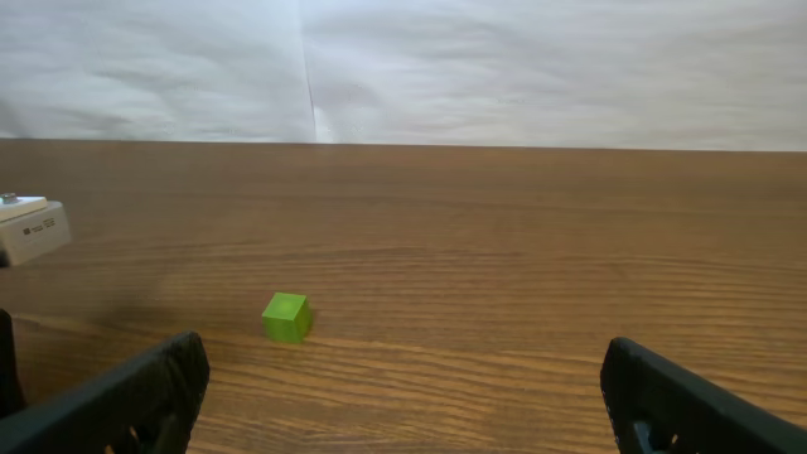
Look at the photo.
What width must the gripper clear to close on the small green cube (inches)? About 1.4 inches across.
